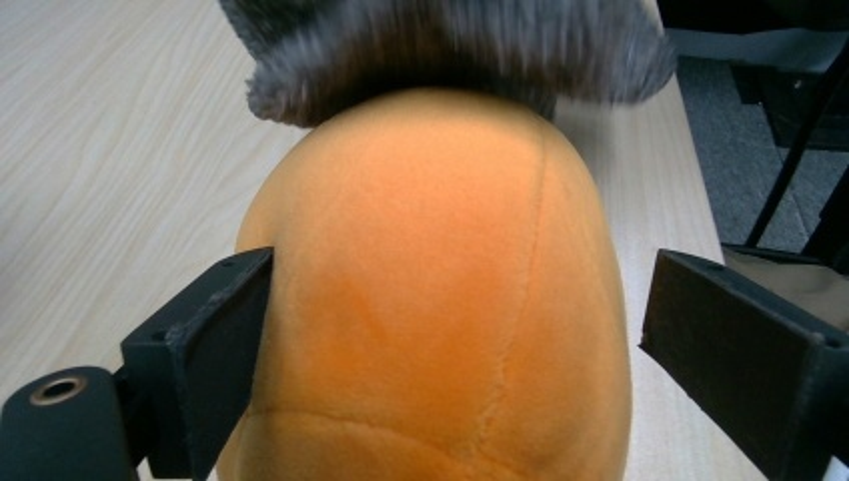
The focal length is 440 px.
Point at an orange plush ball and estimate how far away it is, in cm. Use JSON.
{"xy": [443, 363], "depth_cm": 6.7}
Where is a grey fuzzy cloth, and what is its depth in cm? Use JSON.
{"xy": [341, 51], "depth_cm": 10.5}
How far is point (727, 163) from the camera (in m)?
1.074
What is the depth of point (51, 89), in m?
0.321
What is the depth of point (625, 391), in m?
0.082
